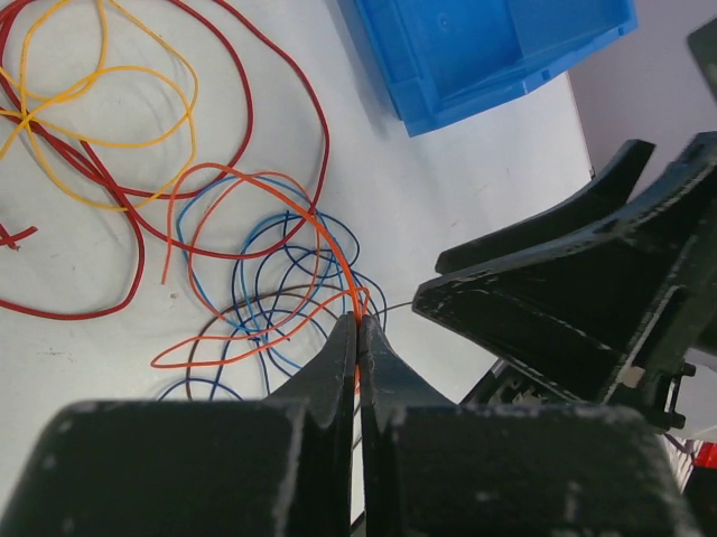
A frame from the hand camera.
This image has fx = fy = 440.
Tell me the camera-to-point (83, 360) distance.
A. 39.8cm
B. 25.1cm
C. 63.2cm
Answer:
B
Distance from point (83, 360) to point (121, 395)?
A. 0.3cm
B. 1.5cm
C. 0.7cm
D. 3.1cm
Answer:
D
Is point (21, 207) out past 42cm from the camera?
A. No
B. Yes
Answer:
A
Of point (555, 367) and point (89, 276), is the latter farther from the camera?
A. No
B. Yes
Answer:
B
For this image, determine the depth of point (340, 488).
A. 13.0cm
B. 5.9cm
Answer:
B
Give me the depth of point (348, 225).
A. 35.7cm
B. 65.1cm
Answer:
A
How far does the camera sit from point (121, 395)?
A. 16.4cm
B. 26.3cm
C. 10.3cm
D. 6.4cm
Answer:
B
